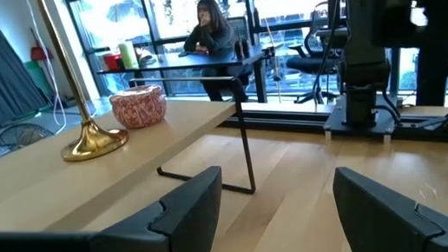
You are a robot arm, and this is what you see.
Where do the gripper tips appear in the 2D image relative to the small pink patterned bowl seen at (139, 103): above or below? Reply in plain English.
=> The gripper tips appear below the small pink patterned bowl seen at (139, 103) in the 2D image.
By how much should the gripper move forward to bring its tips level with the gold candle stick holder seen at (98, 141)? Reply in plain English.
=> About 17.5 cm, forward only.
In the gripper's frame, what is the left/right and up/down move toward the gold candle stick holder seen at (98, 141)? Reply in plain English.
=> The alignment correction needed for the gold candle stick holder seen at (98, 141) in the gripper's own frame is 17.1 cm to the left and 5.6 cm down.
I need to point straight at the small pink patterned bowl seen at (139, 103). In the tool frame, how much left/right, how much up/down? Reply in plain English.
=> Go 14.2 cm to the left and 2.8 cm down.
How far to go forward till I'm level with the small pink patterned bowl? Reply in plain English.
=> 22.2 cm in the pointing direction.
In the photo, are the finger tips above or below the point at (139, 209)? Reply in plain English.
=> In the photo, the finger tips are above the point at (139, 209).
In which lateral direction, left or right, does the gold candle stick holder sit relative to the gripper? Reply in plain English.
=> Left!
